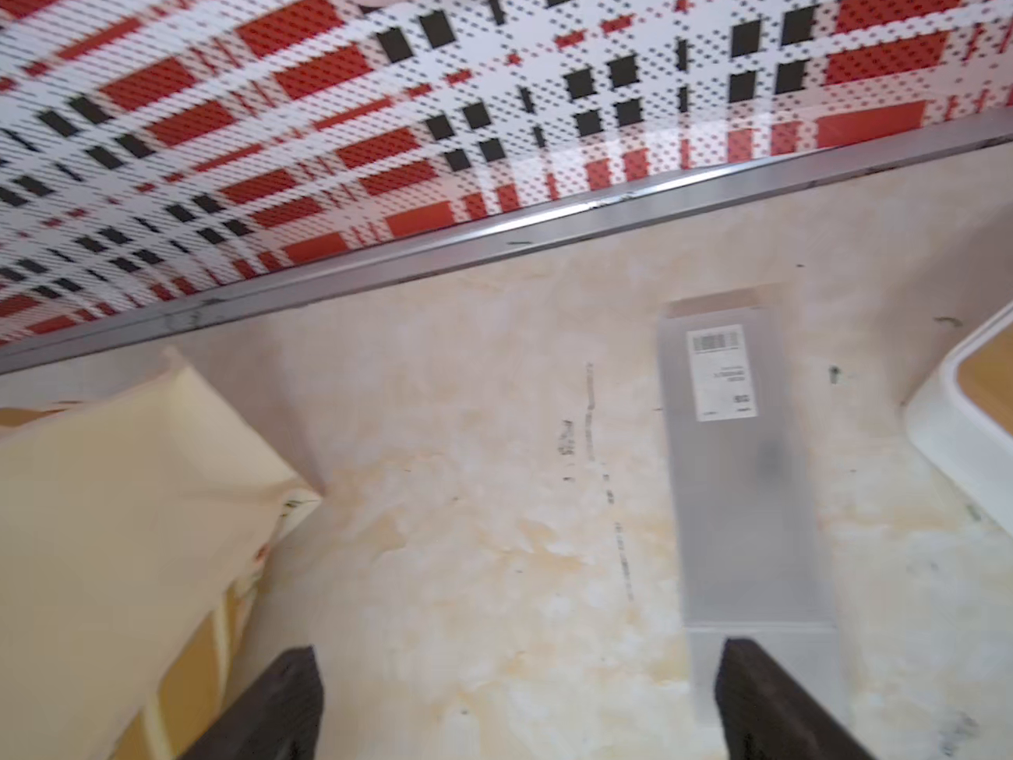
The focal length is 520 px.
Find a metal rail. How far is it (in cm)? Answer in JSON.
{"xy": [487, 249], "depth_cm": 43.8}
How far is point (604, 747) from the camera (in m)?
0.284
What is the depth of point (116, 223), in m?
0.478
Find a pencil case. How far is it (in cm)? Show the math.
Location: (740, 484)
Endpoints: (676, 521), (813, 502)
Size in pixels = sqrt((813 - 676)^2 + (521 - 502)^2) = 138 px
Physical size: about 7.5 cm
Depth = focal length * physical size / size in pixels = 520 * 7.5 / 138 = 28.3 cm
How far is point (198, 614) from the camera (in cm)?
26.5
